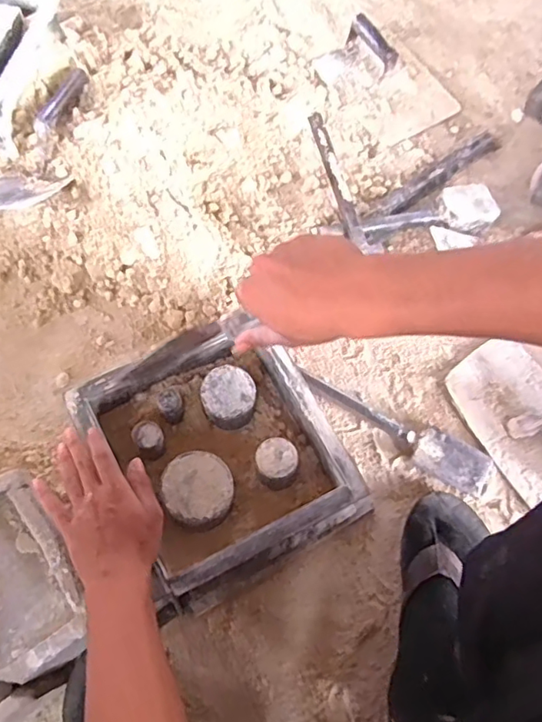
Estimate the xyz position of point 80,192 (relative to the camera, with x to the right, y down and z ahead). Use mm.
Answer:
(-262, -229, 781)

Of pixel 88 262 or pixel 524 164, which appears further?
pixel 524 164

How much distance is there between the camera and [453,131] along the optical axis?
0.951 m

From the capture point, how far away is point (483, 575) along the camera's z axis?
0.499 meters

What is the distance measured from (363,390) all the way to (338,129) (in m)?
0.430

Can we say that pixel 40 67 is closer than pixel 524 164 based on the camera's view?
Yes

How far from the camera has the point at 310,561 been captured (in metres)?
0.658

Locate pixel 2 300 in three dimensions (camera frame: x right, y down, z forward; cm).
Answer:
(-37.4, -8.4, 77.8)

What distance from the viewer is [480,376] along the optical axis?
75.3cm

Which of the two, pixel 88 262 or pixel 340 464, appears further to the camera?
pixel 88 262

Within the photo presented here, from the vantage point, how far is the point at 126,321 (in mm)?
773

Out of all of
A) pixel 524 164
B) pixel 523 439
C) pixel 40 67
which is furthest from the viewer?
pixel 524 164

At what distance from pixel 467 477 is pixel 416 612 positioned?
190mm

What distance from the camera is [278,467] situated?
1.897ft

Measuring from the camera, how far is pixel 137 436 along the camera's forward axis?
1.918 feet

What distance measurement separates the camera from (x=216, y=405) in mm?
600

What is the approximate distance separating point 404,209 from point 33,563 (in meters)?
0.676

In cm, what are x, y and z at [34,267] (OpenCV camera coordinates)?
(-33.2, -13.0, 79.0)

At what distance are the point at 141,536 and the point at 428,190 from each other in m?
0.656

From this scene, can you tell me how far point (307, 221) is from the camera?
2.678 ft

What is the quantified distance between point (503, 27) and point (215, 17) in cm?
48.2

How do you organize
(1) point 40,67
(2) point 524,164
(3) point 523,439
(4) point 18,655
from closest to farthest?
(4) point 18,655 → (3) point 523,439 → (1) point 40,67 → (2) point 524,164

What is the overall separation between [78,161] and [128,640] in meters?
0.636
